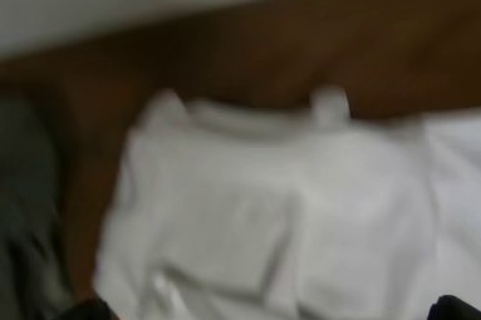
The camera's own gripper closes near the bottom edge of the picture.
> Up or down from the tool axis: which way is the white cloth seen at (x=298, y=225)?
Down.
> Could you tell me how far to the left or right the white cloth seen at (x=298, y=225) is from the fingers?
Right: 0.022 m.
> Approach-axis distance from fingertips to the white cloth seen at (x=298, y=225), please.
Around 0.221 m.
